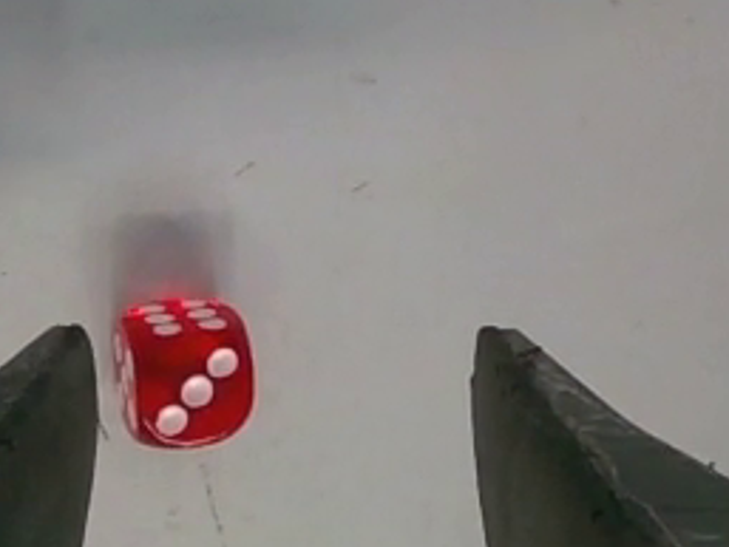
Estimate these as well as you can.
the point at (676, 247) observed depth:
8.6 in
the small red die @ (182, 372) depth from viewpoint:
6.7 in
the point at (571, 250) depth:
8.3 in
the point at (35, 103) camera range:
6.7 in
far object the point at (126, 299) vs the point at (721, 463):
the point at (721, 463)
the point at (668, 205) camera depth:
8.5 in
measured distance the point at (35, 103) to the small red die @ (182, 372):
1.7 in
